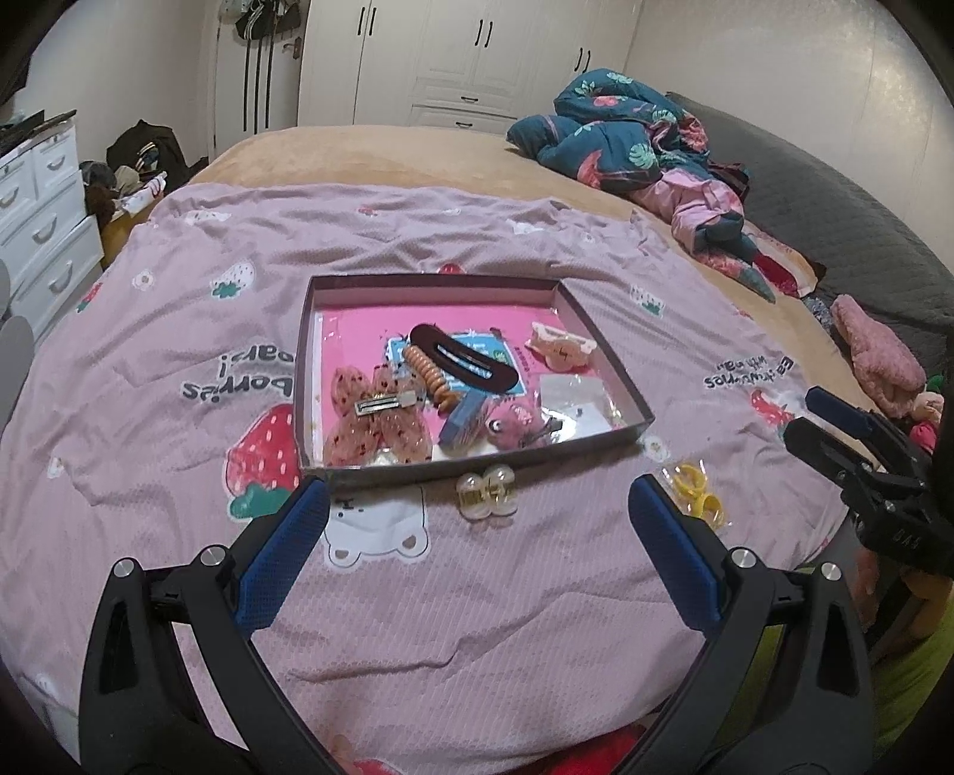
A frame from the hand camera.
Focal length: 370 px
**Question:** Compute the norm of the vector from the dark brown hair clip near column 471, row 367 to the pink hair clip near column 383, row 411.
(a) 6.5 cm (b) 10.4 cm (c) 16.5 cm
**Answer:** (b) 10.4 cm

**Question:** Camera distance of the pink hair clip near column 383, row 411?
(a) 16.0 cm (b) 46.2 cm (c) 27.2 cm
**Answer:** (c) 27.2 cm

